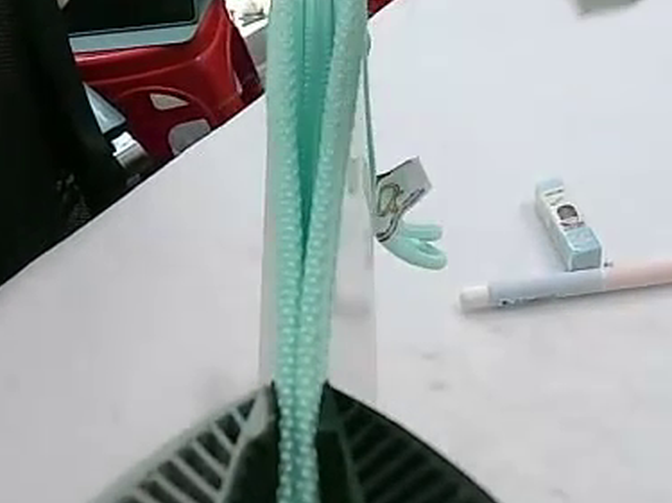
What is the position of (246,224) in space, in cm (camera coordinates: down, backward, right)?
(-1.7, -51.1, -5.7)

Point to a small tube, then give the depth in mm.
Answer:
[568, 222], 436 mm

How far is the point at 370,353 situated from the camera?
1.350 feet

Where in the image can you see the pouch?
(314, 167)

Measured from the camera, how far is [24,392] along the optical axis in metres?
0.452

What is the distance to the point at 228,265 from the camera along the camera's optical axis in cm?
48.8

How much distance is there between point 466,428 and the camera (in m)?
0.375

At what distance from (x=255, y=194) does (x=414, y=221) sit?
0.372ft

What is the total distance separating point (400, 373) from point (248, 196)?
18.3 centimetres

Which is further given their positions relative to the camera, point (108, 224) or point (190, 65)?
point (190, 65)

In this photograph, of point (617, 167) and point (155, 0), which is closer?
point (617, 167)

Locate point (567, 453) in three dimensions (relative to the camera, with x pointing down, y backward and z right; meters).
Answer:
(0.089, -0.356, 0.102)

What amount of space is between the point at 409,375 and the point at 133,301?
180 mm

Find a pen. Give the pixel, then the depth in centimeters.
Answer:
(603, 283), 41.3 centimeters

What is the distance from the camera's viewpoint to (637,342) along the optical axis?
389 mm

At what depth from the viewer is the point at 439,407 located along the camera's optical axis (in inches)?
15.20

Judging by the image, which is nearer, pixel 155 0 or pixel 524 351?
pixel 524 351

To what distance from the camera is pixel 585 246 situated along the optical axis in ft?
1.380

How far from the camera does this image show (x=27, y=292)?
511 mm

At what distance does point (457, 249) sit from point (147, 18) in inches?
43.14
